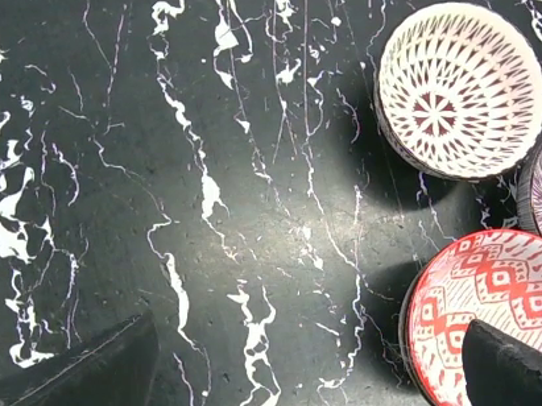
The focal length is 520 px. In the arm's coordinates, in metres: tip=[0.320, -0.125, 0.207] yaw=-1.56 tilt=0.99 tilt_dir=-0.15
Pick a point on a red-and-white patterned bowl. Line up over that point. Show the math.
Red-and-white patterned bowl: pixel (509, 278)
Where the gripper would land: (245, 319)
Offset right in the image ≈ 0.163 m
Offset up in the image ≈ 0.026 m
Image right, in the arm's axes = (cos(yaw), sin(yaw)) = (cos(-1.56), sin(-1.56)) = (0.011, -1.000)
Image up, in the arm's axes = (-sin(yaw), cos(yaw)) = (1.000, 0.011)
Move = offset right · image right + offset up · image up = 0.163 · (0.011, -1.000) + 0.026 · (1.000, 0.011) = (0.028, -0.163) m
New position = tip + move = (0.320, -0.125) + (0.028, -0.163) = (0.348, -0.288) m
Length of the move = √(0.028² + (-0.163)²) = 0.165 m
Lined up before the move (within 0.02 m)? 0.165 ≥ 0.02, so no
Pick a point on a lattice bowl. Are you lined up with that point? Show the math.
Lattice bowl: pixel (459, 92)
Where the gripper would land: (245, 319)
Offset right in the image ≈ 0.145 m
Offset up in the image ≈ 0.157 m
Image right, in the arm's axes = (cos(yaw), sin(yaw)) = (cos(-1.56), sin(-1.56)) = (0.011, -1.000)
Image up, in the arm's axes = (-sin(yaw), cos(yaw)) = (1.000, 0.011)
Move = offset right · image right + offset up · image up = 0.145 · (0.011, -1.000) + 0.157 · (1.000, 0.011) = (0.159, -0.143) m
New position = tip + move = (0.320, -0.125) + (0.159, -0.143) = (0.479, -0.268) m
Length of the move = √(0.159² + (-0.143)²) = 0.214 m
Lined up (within 0.02 m)? 0.214 ≥ 0.02, so no
